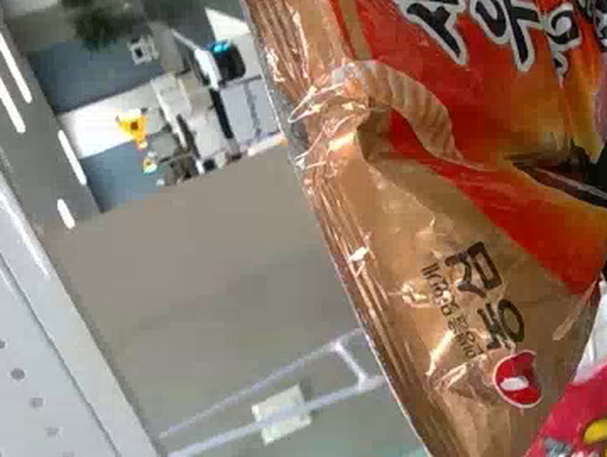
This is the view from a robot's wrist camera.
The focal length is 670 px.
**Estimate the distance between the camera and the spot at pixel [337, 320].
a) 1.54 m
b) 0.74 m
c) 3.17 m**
a)

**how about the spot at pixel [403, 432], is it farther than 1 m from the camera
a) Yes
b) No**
a)

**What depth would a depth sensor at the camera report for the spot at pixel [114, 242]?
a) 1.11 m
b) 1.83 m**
b)

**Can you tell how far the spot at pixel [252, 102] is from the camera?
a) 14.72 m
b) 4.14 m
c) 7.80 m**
b)

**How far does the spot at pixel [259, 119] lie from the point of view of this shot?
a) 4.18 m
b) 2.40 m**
a)

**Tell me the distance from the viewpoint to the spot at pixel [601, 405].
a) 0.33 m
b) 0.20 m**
a)

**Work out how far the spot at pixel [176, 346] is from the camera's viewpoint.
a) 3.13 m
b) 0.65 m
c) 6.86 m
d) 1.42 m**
d)

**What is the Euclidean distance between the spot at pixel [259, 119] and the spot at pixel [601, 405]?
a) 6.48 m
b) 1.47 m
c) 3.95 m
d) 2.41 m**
c)

